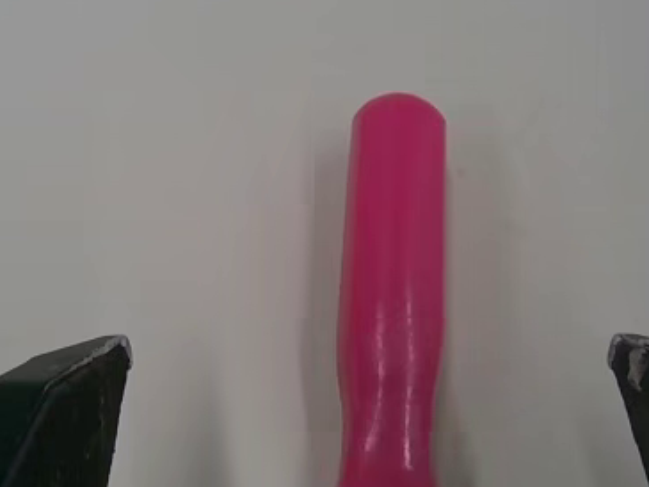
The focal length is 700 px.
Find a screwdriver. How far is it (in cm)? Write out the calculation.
Location: (392, 294)
Opposite edges: (342, 404), (433, 406)
Span in the image = sqrt((433 - 342)**2 + (406 - 404)**2) = 91 px
Physical span ~ 1.7 cm
Depth = focal length * physical span / span in the image = 700 * 1.7 / 91 = 13.1 cm
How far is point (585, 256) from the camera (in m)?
0.152
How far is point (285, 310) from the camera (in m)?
0.148
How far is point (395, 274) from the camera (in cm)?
13.3
